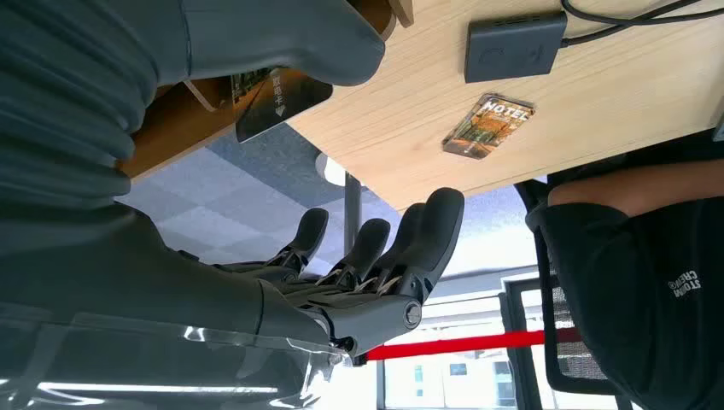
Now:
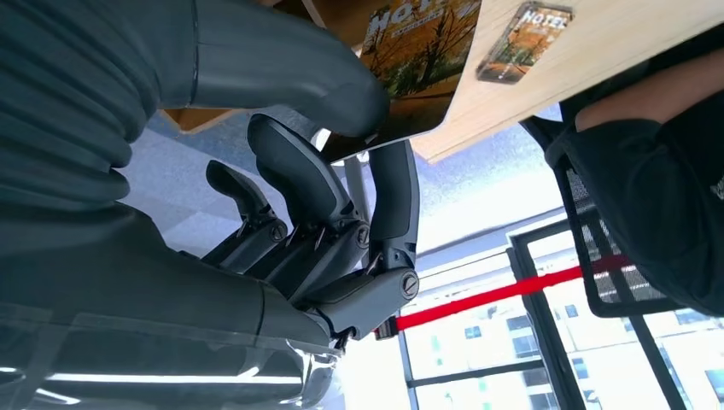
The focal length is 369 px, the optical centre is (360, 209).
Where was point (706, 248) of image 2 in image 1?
[650, 344]
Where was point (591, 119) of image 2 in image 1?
[560, 197]
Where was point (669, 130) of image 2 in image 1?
[638, 222]
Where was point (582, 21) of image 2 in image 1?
[545, 116]
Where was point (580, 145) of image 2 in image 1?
[549, 220]
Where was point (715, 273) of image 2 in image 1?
[655, 371]
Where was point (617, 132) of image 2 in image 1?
[586, 214]
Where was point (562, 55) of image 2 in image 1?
[525, 141]
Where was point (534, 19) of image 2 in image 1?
[495, 108]
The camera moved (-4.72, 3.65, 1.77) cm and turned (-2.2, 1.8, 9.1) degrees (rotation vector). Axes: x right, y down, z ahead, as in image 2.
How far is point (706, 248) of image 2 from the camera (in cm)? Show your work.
In image 1: (650, 344)
Lens distortion: small
Corrected for the turn = (650, 344) rotated by (2.2, -1.8, -9.1) degrees = (645, 280)
Parallax in x = 645 - 706 = -61 px
Pixels from centre = 645 - 360 = 285 px
Depth = (focal length * move right - pixels from centre * move ahead) / parallax = (369 * (-4.72) - 285 * 1.77) / (-61) = (-1741.68 - 504.45) / (-61) = -2246.13 / (-61) = 36.8 cm
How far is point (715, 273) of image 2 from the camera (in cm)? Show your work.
In image 1: (655, 371)
Lens distortion: small
Corrected for the turn = (655, 371) rotated by (2.2, -1.8, -9.1) degrees = (653, 305)
Parallax in x = 653 - 715 = -62 px
Pixels from centre = 653 - 360 = 293 px
Depth = (focal length * move right - pixels from centre * move ahead) / parallax = (369 * (-4.72) - 293 * 1.77) / (-62) = (-1741.68 - 518.61) / (-62) = -2260.29 / (-62) = 36.5 cm
